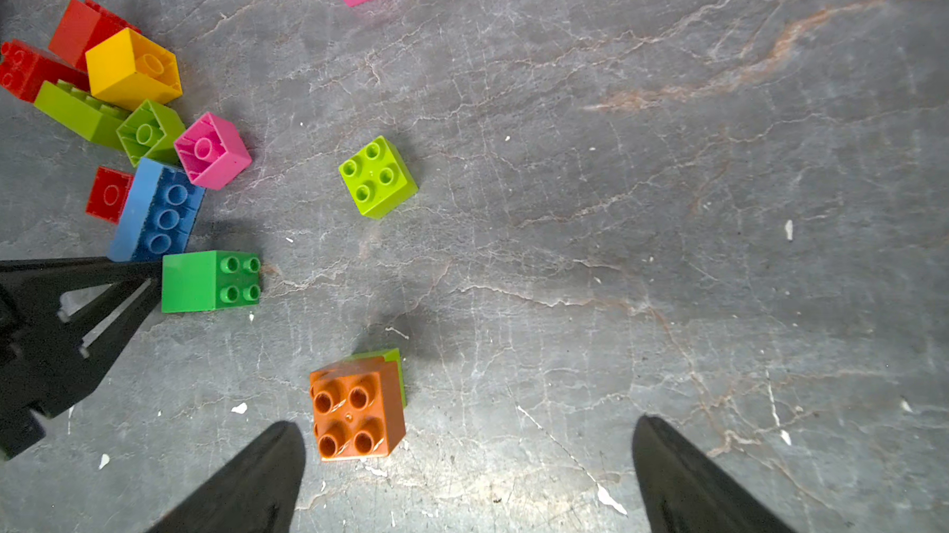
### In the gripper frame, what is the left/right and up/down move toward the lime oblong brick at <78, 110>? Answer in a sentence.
You'd move 26.3 centimetres left and 5.1 centimetres up.

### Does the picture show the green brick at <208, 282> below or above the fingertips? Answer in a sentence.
In the picture, the green brick at <208, 282> is above the fingertips.

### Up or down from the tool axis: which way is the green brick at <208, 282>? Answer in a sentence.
You'd move down.

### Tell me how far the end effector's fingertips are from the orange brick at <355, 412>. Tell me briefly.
About 7.4 centimetres straight-line.

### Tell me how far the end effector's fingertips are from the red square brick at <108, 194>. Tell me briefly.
About 29.2 centimetres straight-line.

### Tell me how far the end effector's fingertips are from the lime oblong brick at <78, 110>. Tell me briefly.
About 32.4 centimetres straight-line.

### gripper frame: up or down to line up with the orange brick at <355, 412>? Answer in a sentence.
Move the gripper down.

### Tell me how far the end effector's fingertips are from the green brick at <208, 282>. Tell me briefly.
About 18.5 centimetres straight-line.

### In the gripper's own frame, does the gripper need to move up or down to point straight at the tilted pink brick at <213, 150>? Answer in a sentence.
Go up.

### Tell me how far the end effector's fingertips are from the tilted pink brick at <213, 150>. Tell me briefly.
About 22.8 centimetres straight-line.

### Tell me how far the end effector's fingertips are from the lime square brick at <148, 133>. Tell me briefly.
About 28.8 centimetres straight-line.

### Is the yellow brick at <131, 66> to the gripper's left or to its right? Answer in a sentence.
It's left for the yellow brick at <131, 66>.

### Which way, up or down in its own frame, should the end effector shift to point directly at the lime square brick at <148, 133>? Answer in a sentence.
You'd move up.

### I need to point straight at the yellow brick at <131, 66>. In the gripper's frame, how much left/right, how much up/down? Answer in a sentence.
Shift 22.1 centimetres left and 7.6 centimetres up.

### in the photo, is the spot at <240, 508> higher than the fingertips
No.

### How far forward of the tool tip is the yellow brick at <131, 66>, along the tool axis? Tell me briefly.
Around 18.8 centimetres to go.

